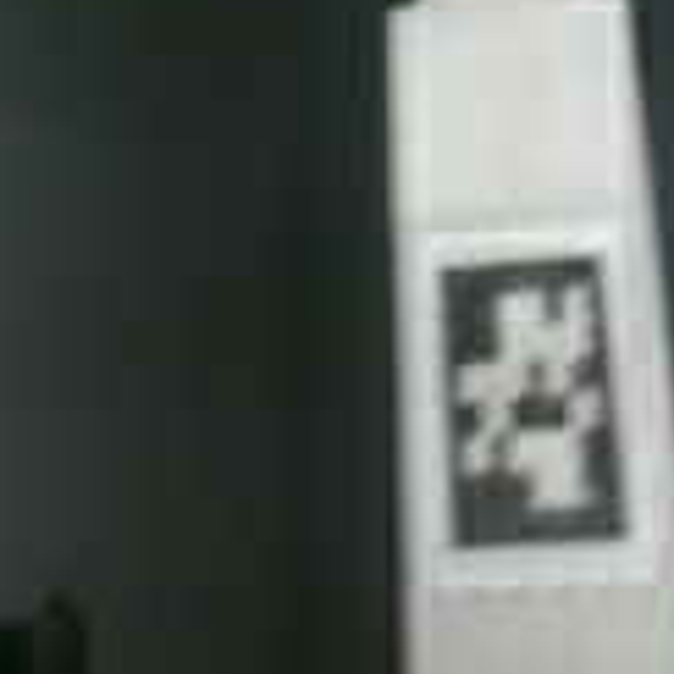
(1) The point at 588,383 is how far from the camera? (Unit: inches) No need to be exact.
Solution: About 4 inches
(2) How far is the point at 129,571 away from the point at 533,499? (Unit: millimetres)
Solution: About 63 millimetres
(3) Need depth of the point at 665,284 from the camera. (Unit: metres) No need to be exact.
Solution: About 0.13 metres
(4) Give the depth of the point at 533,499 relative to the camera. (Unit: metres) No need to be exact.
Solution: About 0.09 metres
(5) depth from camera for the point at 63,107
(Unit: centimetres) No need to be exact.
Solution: About 15 centimetres
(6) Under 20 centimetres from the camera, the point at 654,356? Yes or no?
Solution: Yes
